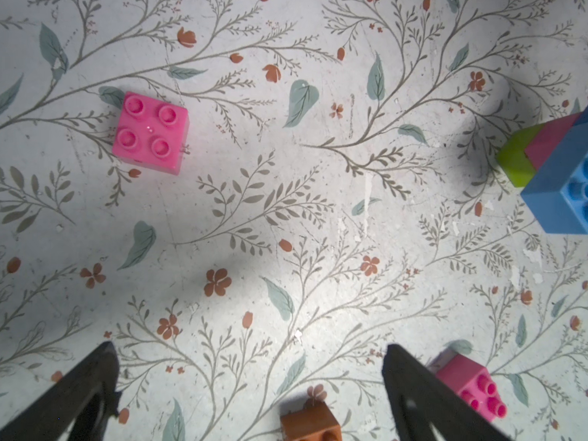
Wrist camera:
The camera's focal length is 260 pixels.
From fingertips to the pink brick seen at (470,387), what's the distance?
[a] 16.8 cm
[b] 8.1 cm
a
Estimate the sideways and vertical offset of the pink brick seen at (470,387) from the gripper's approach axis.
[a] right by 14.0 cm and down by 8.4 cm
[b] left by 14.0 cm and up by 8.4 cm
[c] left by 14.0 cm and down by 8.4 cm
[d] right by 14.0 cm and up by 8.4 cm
a
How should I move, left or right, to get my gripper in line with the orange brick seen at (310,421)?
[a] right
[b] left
a
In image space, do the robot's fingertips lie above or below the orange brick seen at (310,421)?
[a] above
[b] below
a
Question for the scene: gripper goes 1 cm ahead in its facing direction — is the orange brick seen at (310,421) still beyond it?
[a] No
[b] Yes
b
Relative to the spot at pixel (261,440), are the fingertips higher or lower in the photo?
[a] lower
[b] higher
b
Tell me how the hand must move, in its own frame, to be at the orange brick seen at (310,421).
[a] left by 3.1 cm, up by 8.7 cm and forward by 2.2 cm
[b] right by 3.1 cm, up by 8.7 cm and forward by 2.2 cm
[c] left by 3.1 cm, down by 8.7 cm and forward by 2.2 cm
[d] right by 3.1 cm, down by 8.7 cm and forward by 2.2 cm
d
